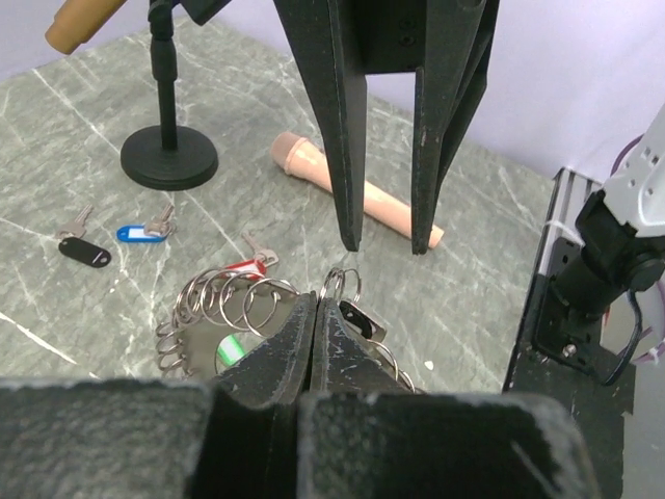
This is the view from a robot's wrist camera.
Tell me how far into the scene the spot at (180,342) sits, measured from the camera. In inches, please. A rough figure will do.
15 inches.
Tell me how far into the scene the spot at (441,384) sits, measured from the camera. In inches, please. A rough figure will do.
17 inches.
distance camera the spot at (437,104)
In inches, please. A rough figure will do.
5 inches.
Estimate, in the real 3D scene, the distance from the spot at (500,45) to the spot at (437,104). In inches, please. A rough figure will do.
25 inches.
